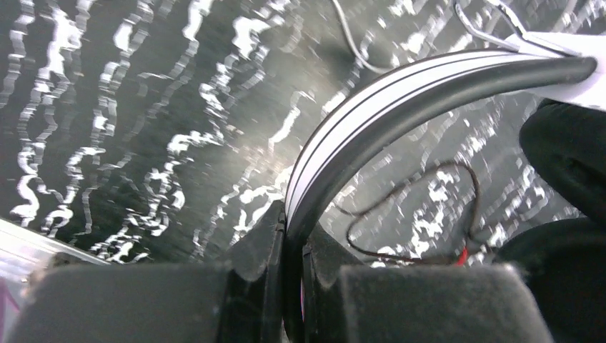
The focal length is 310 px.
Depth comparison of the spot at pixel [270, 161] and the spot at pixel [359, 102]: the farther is the spot at pixel [270, 161].
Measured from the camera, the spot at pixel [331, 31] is 338 mm away.
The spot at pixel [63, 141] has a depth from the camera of 363 mm.
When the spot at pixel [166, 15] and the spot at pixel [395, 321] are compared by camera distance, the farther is the spot at pixel [166, 15].
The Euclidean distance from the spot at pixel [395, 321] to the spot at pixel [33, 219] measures 511 mm.
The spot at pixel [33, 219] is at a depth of 397 mm.
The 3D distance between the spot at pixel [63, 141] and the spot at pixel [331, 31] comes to 338 mm.
